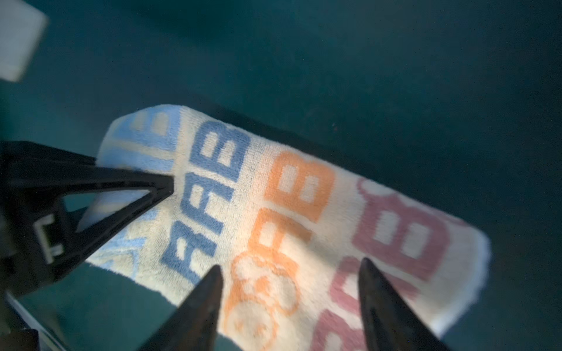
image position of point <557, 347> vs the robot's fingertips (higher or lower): lower
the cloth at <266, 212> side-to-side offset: 0.9 centimeters left
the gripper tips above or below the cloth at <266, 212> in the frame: below
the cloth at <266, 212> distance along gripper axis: 4.1 centimeters
